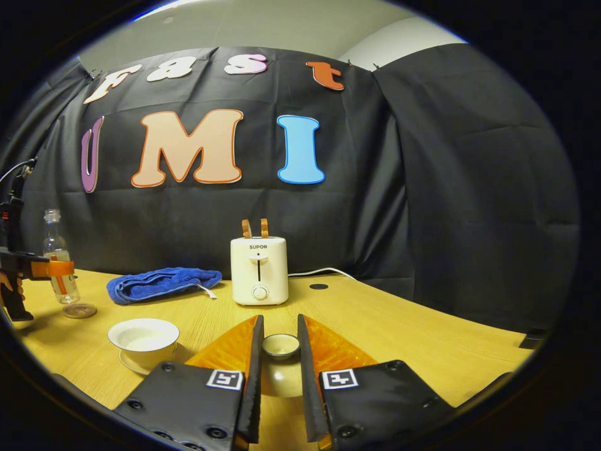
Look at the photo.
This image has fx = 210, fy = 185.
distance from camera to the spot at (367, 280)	747mm
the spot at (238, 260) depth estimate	434mm
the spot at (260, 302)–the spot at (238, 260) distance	123mm
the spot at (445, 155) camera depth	547mm
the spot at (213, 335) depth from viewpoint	274mm
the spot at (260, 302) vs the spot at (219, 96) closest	the spot at (260, 302)
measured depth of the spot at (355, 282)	630mm
